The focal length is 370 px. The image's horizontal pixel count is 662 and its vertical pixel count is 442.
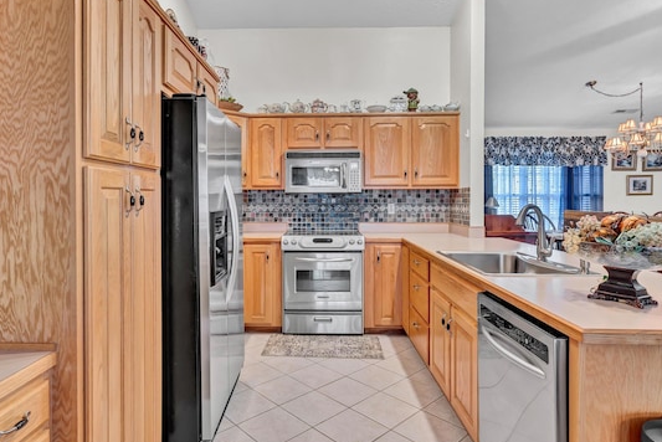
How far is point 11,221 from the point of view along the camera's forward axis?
999mm

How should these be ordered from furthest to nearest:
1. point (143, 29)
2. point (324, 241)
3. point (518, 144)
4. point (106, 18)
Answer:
1. point (518, 144)
2. point (324, 241)
3. point (143, 29)
4. point (106, 18)

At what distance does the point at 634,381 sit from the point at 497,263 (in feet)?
4.45

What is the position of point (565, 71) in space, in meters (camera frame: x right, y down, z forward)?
(3.03, -1.95, 4.99)

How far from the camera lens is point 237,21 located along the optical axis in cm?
375

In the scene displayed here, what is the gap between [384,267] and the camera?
3456mm

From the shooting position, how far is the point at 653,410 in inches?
44.7

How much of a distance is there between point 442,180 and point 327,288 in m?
1.52

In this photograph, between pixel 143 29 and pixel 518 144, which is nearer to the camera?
pixel 143 29

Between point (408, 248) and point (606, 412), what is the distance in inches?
84.7

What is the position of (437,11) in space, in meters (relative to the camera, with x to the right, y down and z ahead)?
(1.03, -2.04, 3.65)

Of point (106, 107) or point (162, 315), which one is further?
point (162, 315)

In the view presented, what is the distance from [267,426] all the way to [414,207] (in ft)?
8.58

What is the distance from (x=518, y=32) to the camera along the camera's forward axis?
402 cm

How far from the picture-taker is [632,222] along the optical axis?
1.27m

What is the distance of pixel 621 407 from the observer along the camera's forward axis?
1130mm

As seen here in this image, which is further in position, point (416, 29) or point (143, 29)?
point (416, 29)

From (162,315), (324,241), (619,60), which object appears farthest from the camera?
(619,60)

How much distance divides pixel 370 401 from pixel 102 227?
1.89 metres

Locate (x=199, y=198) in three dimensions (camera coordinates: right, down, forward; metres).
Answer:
(-0.60, -0.11, 1.67)

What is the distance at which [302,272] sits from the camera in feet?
11.1

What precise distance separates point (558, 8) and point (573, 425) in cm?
392

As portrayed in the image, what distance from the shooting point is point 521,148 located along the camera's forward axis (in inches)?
275
